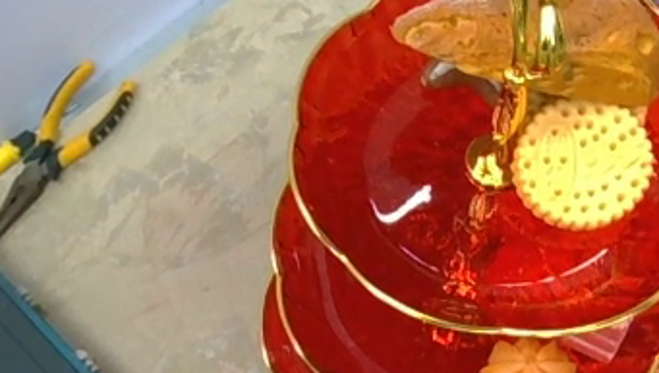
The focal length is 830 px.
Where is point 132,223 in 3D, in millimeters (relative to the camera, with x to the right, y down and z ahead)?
(-144, 27, 594)

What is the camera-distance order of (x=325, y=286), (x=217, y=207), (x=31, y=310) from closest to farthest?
(x=325, y=286), (x=31, y=310), (x=217, y=207)

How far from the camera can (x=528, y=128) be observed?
0.314 metres

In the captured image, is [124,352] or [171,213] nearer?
[124,352]

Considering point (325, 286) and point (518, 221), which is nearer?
point (518, 221)

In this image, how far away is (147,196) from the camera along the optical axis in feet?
1.977

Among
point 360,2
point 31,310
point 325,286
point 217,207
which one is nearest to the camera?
point 325,286

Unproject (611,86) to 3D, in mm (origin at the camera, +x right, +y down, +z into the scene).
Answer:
(96, -34, 307)

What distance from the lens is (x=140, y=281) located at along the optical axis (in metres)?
0.571

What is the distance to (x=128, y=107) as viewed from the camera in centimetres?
64.2

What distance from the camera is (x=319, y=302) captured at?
39.9 cm

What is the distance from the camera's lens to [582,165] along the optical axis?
311 mm

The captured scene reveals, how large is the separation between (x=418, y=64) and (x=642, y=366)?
0.168 m

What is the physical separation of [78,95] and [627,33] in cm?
45.8

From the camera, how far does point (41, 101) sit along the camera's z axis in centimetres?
65.5

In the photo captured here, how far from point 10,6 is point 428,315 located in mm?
437

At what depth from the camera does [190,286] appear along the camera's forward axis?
565mm

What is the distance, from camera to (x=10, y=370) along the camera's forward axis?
505mm

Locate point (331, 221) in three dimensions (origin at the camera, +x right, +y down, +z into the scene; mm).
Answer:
(0, 13, 303)

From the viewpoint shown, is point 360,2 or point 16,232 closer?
point 16,232

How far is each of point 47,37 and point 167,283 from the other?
0.697ft

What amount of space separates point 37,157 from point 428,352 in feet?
1.200

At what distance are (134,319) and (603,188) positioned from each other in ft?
1.152
